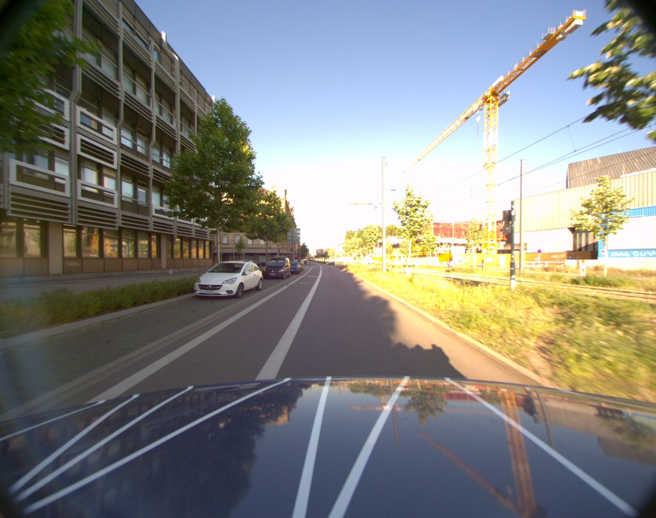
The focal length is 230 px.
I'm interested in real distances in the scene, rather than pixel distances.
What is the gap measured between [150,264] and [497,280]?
88.1ft

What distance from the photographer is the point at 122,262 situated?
53.4ft

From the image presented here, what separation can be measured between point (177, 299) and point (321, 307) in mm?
5869

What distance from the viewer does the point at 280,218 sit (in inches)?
948

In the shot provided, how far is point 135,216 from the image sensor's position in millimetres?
16074

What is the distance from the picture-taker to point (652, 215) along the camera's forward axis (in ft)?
98.2

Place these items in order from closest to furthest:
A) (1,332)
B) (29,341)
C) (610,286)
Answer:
1. (1,332)
2. (29,341)
3. (610,286)

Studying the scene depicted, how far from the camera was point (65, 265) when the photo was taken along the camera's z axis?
12932 millimetres

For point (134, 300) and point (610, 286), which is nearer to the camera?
point (134, 300)

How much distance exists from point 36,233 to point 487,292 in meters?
21.7

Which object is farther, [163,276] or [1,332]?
[163,276]

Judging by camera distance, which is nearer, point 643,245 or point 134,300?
point 134,300

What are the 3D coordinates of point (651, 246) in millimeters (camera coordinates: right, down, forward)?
(41947, -1902, 29974)

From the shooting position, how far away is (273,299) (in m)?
9.79

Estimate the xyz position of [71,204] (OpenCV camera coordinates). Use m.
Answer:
(-13.74, -3.01, 12.28)

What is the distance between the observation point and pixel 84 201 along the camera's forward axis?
12.9 m

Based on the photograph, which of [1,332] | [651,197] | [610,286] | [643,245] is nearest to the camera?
[1,332]

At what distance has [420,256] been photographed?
63.7 m

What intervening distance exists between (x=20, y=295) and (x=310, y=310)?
11.8 meters

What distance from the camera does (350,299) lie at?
9541 mm

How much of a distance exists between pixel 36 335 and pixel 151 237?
1711 centimetres

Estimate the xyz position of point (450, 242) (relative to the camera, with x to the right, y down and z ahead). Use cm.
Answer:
(3297, -510, 6257)

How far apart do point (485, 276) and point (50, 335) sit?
25.2 m
